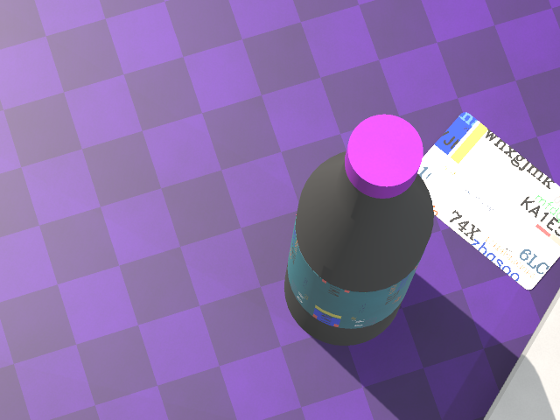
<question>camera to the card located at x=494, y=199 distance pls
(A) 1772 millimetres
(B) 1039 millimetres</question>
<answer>(B)</answer>
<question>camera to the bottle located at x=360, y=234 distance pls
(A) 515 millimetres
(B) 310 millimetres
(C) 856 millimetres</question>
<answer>(C)</answer>
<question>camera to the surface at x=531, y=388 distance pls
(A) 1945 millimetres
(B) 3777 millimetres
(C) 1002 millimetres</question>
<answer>(C)</answer>
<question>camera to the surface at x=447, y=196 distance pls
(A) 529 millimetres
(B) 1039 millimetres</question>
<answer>(B)</answer>
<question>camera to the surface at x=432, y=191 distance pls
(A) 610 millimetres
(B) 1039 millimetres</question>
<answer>(B)</answer>
